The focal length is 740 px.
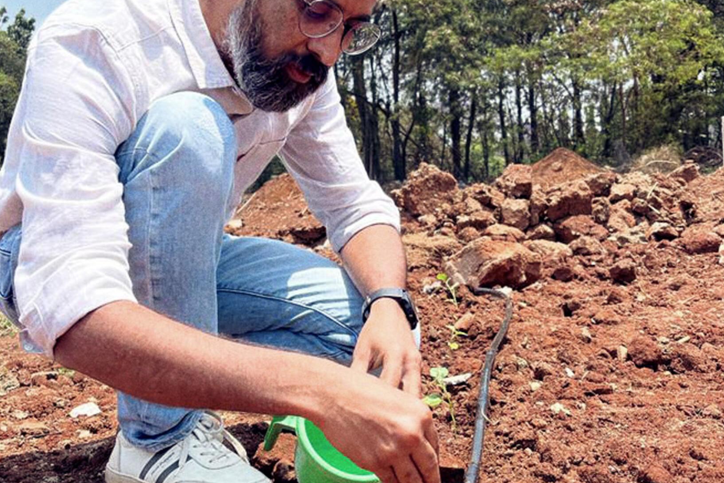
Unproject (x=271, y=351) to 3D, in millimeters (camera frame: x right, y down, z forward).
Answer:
(-150, 182, 1225)

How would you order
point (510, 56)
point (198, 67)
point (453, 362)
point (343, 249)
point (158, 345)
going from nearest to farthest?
1. point (158, 345)
2. point (198, 67)
3. point (343, 249)
4. point (453, 362)
5. point (510, 56)

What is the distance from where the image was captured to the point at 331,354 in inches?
82.2

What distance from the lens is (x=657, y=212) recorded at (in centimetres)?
463

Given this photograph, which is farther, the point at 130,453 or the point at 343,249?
the point at 343,249

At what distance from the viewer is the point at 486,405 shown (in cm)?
224

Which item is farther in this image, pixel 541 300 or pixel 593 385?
pixel 541 300

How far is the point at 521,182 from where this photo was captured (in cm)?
470

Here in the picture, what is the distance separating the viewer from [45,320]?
1.27 metres

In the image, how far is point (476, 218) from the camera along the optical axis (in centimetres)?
454

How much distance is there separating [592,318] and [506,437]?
1089mm

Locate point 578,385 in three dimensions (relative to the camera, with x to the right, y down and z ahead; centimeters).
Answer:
(69, 46, 236)

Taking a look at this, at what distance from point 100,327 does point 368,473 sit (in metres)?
0.73

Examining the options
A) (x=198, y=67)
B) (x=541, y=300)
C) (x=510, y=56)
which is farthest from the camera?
(x=510, y=56)

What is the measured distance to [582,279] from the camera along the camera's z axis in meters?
3.70

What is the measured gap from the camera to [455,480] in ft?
6.32

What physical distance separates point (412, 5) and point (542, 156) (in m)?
7.40

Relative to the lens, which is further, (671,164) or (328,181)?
(671,164)

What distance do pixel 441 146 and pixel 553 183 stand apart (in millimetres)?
22124

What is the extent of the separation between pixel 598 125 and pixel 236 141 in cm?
2679

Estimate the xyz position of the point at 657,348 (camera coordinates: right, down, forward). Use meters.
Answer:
(1.02, 0.37, 2.54)

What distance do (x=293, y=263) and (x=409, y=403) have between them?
1021 mm

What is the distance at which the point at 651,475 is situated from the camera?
1.77 metres
